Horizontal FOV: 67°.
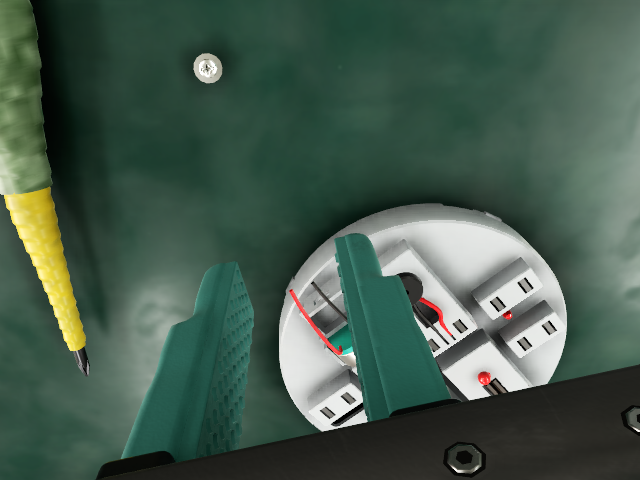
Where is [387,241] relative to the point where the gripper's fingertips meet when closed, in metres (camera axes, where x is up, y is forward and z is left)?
(0.011, 0.040, -0.035)

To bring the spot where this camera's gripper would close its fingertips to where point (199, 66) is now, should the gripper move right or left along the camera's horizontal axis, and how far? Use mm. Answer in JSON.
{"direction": "left", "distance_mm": 33}

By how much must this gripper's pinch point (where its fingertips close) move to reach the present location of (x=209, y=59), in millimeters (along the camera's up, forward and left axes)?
(74, 17, 30)

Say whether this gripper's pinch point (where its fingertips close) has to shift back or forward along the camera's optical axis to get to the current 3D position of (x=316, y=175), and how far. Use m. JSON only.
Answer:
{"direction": "forward", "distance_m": 0.045}

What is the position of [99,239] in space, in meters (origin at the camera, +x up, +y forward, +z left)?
(0.000, 0.203, 0.092)

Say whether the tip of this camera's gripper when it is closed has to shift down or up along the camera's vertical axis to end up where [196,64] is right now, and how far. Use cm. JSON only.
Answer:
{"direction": "up", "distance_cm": 7.2}

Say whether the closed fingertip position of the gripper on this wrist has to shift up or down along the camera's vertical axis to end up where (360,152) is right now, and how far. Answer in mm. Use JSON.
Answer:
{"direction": "up", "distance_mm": 46}

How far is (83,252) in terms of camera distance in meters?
0.205

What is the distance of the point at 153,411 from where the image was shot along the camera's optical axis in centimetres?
9.4

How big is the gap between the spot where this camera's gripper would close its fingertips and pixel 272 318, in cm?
7.8

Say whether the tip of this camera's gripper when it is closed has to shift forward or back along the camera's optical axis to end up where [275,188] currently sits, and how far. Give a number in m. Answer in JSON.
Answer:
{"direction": "forward", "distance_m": 0.046}

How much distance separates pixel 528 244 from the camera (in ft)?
0.661

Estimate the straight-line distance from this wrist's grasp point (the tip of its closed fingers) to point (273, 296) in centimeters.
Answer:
7.0

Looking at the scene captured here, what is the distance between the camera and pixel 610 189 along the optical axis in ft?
0.678

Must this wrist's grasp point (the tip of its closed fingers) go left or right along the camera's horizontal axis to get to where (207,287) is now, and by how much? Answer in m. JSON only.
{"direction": "left", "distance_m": 0.023}

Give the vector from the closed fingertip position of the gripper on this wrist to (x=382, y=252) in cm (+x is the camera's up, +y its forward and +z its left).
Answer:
(0.6, 4.2, -3.3)

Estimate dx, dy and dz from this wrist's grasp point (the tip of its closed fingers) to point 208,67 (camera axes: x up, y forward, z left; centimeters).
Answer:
(7.1, 1.6, 3.0)
